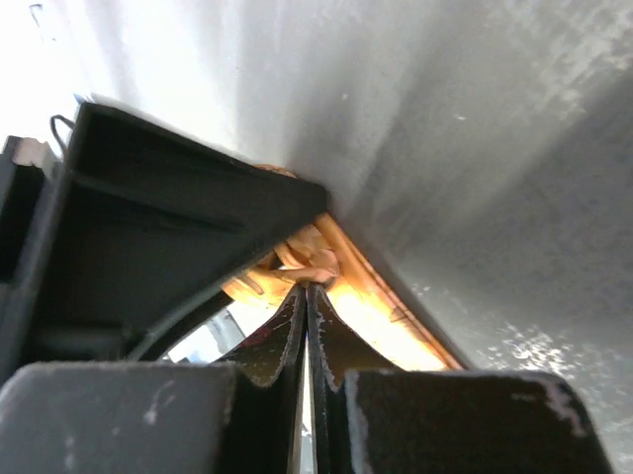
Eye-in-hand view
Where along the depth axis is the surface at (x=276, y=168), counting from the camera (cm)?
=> ~16.3 centimetres
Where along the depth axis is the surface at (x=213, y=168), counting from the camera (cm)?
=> ~12.7 centimetres
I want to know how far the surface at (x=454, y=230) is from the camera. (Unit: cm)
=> ~10.4 centimetres
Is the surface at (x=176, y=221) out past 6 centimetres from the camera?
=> yes
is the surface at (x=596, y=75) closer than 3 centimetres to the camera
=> no
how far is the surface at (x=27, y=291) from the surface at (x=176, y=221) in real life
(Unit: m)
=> ~0.041 metres
